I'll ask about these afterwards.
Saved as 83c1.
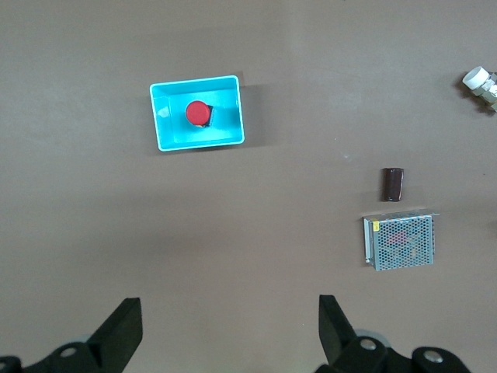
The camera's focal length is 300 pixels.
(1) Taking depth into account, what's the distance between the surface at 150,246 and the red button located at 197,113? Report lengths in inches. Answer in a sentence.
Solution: The red button located at 197,113 lies at a distance from the surface at 150,246 of about 11.7 in.
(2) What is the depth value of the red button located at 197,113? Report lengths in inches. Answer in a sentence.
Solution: In camera coordinates, the red button located at 197,113 has a depth of 19.2 in.
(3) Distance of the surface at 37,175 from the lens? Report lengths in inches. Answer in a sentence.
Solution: The estimated depth of the surface at 37,175 from the camera is 23.1 in.
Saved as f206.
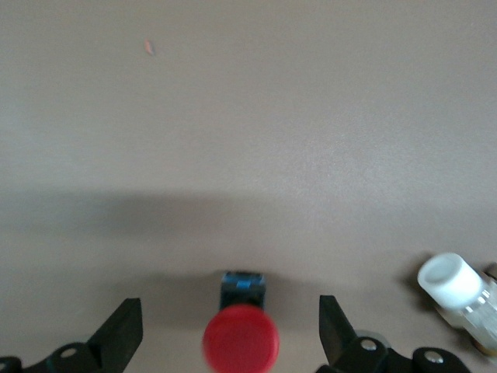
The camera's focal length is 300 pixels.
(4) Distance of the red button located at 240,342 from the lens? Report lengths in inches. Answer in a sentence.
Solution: The z-distance from the camera to the red button located at 240,342 is 5.9 in.
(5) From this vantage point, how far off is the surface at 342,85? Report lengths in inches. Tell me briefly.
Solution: The surface at 342,85 sits 9.1 in from the camera.
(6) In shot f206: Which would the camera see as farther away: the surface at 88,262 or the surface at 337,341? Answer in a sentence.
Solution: As for the surface at 88,262 and the surface at 337,341, the farther away is the surface at 88,262.
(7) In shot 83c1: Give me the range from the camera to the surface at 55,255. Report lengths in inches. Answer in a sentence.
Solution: The photo places the surface at 55,255 at a depth of 24.4 in.
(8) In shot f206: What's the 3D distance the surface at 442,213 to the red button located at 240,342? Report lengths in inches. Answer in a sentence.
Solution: The surface at 442,213 and the red button located at 240,342 sit about 7.3 in from each other.
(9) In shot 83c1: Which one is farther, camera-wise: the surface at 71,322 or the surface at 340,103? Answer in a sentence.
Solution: As for the surface at 71,322 and the surface at 340,103, the farther away is the surface at 71,322.
